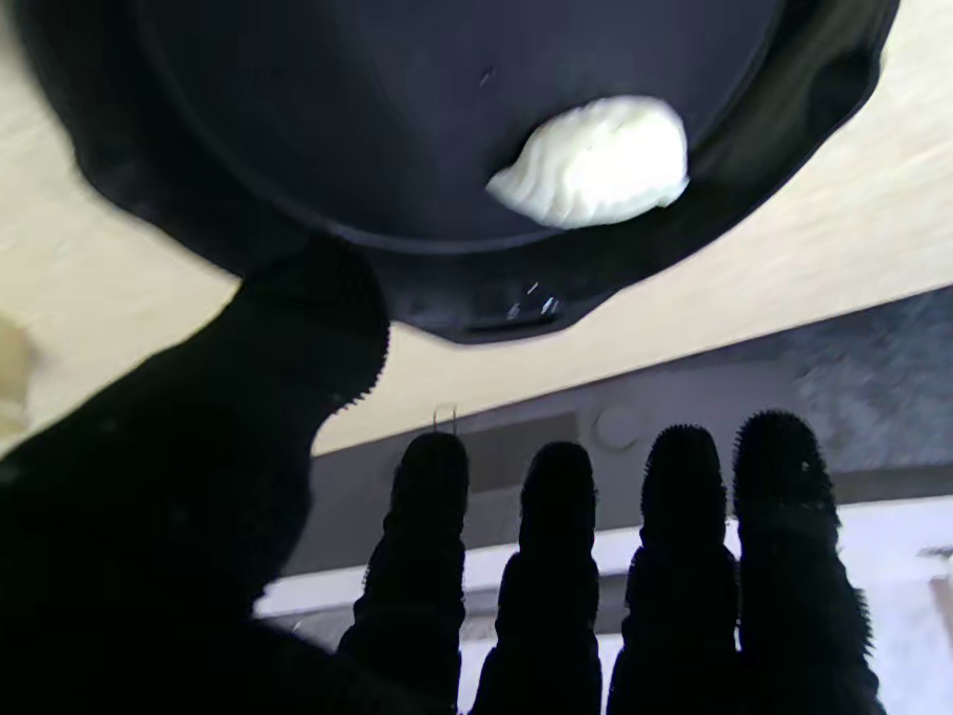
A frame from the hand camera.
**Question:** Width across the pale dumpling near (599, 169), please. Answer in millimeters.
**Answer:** Just about 43 mm.

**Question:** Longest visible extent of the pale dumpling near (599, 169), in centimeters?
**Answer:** 7.1 cm.

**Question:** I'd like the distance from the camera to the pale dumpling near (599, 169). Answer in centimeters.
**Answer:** Estimated at 20.1 cm.

